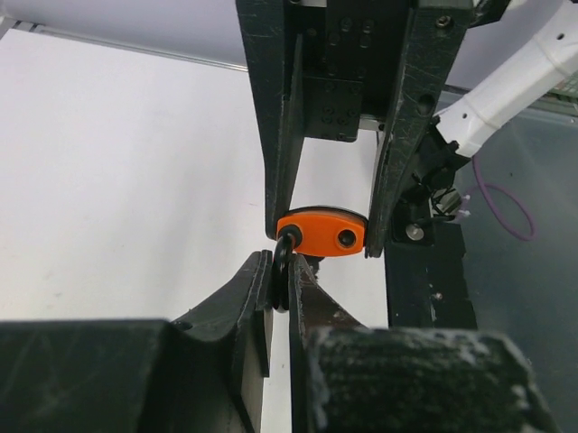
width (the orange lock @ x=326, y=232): 2.4 cm
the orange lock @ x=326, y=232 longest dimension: 4.1 cm
